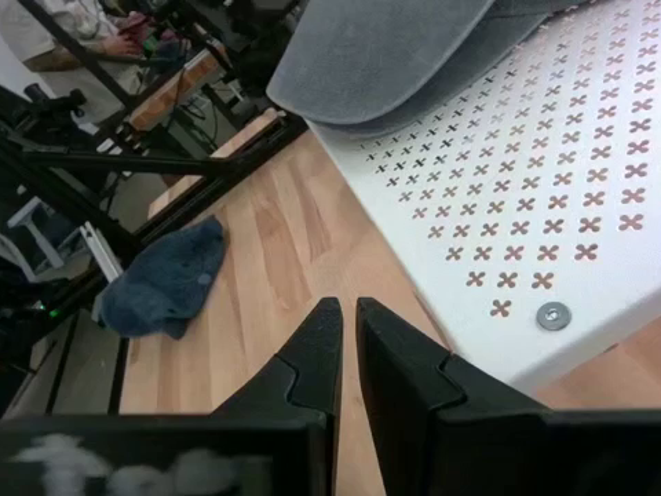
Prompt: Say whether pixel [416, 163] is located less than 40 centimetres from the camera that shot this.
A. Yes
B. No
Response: A

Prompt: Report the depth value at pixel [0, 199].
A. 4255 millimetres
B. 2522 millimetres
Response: B

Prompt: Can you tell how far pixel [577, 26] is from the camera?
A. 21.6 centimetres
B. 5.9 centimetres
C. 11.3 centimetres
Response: A

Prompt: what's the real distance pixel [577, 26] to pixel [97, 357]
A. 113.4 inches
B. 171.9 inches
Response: A

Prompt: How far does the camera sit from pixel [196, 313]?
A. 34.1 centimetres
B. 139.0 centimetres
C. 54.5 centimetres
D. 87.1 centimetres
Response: C

